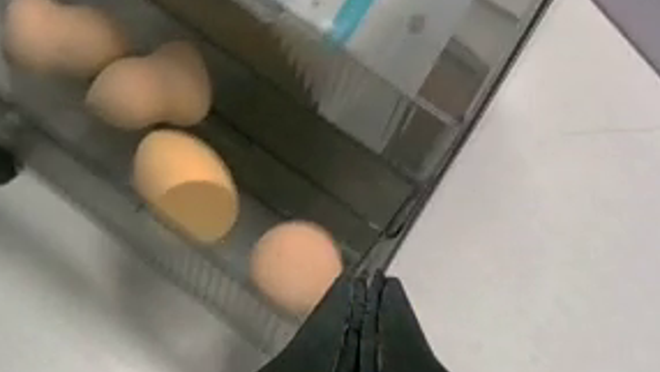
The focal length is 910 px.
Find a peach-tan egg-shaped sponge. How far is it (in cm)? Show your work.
Position in the image: (183, 179)
Opposite edges: (143, 140), (229, 227)
Size in pixels = sqrt((229 - 143)^2 + (227 - 140)^2) = 122 px
Actual size: about 5.4 cm
Distance = focal length * actual size / size in pixels = 910 * 5.4 / 122 = 40.3 cm
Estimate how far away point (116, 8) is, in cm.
42.8
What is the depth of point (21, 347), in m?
0.427
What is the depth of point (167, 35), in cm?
42.2
